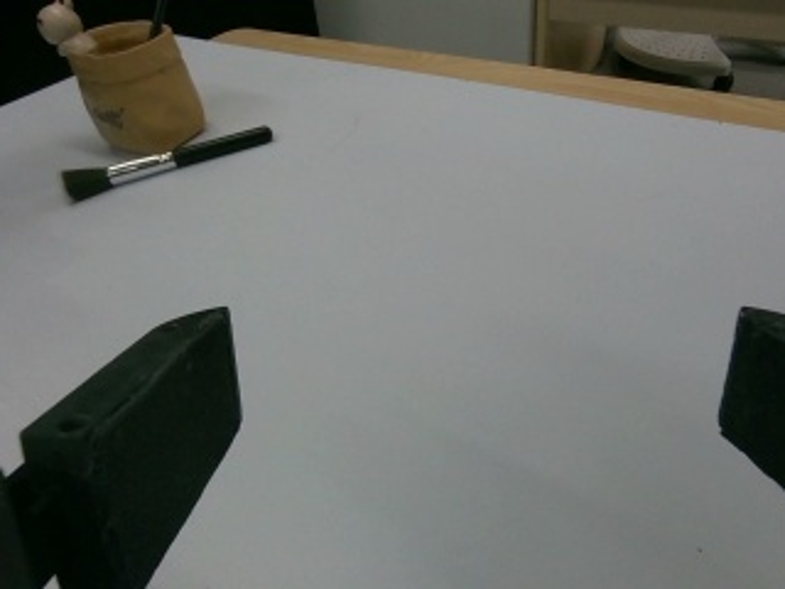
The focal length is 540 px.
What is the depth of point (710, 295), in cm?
25.2
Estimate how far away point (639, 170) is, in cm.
33.4
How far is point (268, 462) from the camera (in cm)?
20.9
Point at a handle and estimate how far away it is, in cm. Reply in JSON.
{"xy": [253, 138], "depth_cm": 39.8}
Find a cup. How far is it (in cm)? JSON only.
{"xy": [141, 96], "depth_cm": 37.6}
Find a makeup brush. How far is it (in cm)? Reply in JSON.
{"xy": [89, 180], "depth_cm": 36.6}
